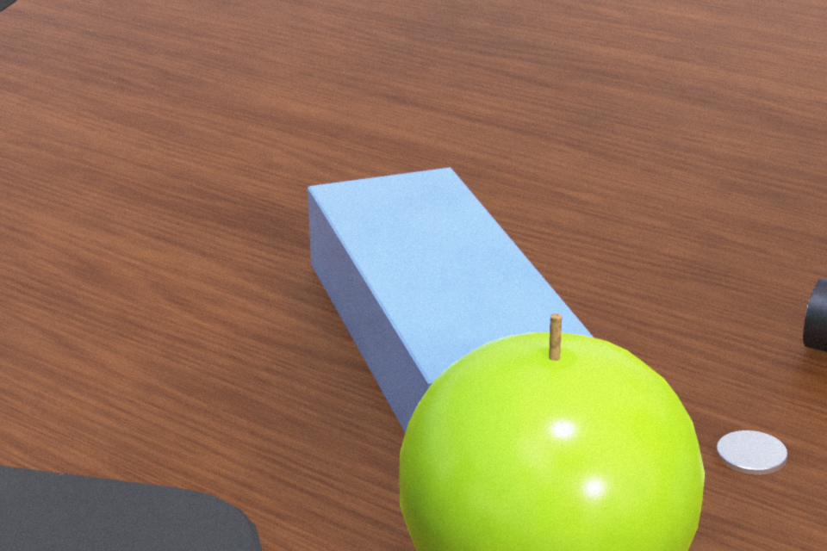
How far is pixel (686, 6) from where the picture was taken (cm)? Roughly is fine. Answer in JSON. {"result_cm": 75}
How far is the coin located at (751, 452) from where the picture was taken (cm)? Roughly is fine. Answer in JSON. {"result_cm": 40}
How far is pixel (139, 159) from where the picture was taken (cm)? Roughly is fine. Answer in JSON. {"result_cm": 58}
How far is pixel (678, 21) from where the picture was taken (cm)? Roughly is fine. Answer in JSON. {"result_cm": 73}
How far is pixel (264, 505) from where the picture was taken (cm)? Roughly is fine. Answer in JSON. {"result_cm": 39}
